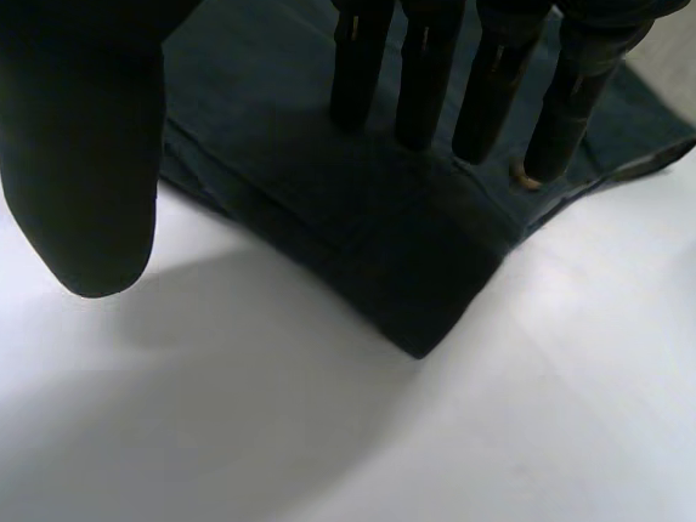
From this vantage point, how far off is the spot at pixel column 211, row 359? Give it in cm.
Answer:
12.2 cm
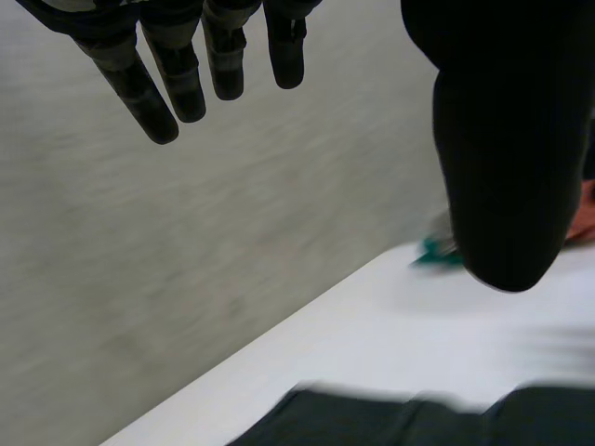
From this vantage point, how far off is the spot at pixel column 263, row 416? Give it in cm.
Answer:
35.4 cm
